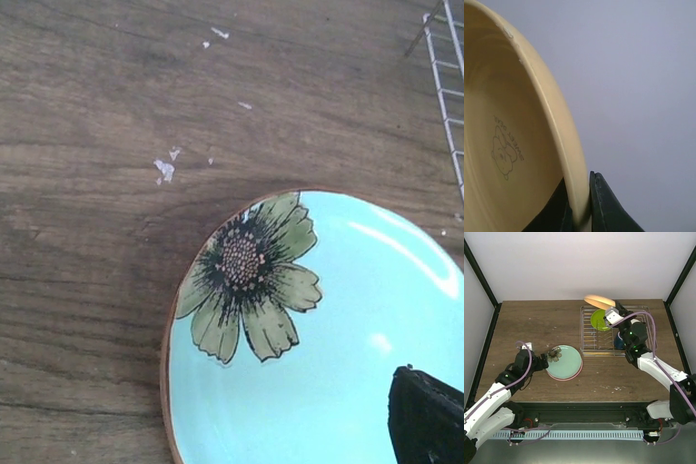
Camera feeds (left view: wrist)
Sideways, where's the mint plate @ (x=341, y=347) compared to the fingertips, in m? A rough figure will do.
Best guess: 0.08 m right.
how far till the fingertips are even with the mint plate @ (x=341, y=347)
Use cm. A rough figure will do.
It's 12 cm.
